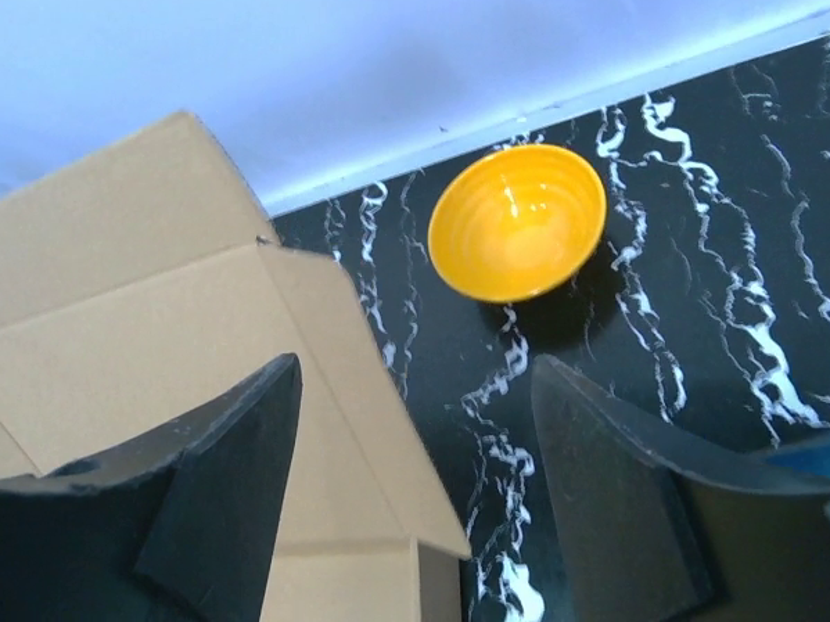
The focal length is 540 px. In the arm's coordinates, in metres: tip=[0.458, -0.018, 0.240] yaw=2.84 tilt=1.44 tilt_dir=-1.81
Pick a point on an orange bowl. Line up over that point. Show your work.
Orange bowl: pixel (518, 220)
Spot straight below the gripper: (586, 506)
Error right in the picture ≈ -0.012 m
Error up in the picture ≈ 0.200 m
Picture right, in the arm's axes = (cos(yaw), sin(yaw)) = (cos(2.84), sin(2.84)) = (-0.955, 0.297)
Picture up, in the arm's axes = (-sin(yaw), cos(yaw)) = (-0.297, -0.955)
Move = error right × picture right + error up × picture up = -0.012 × (-0.955, 0.297) + 0.200 × (-0.297, -0.955) = (-0.048, -0.195) m
Goal = tip + move = (0.458, -0.018) + (-0.048, -0.195) = (0.410, -0.213) m
Length of the move = √((-0.048)² + (-0.195)²) = 0.201 m
Lined up to begin with (within 0.02 m)? 0.201 ≥ 0.02, so no
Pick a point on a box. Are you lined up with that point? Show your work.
Box: pixel (136, 286)
Spot straight below the gripper: (586, 506)
Error right in the picture ≈ -0.160 m
Error up in the picture ≈ 0.080 m
Picture right, in the arm's axes = (cos(yaw), sin(yaw)) = (cos(2.84), sin(2.84)) = (-0.955, 0.297)
Picture up, in the arm's axes = (-sin(yaw), cos(yaw)) = (-0.297, -0.955)
Move = error right × picture right + error up × picture up = -0.160 × (-0.955, 0.297) + 0.080 × (-0.297, -0.955) = (0.129, -0.124) m
Goal = tip + move = (0.458, -0.018) + (0.129, -0.124) = (0.587, -0.142) m
Length of the move = √(0.129² + (-0.124)²) = 0.179 m
Lined up (within 0.02 m)? 0.179 ≥ 0.02, so no
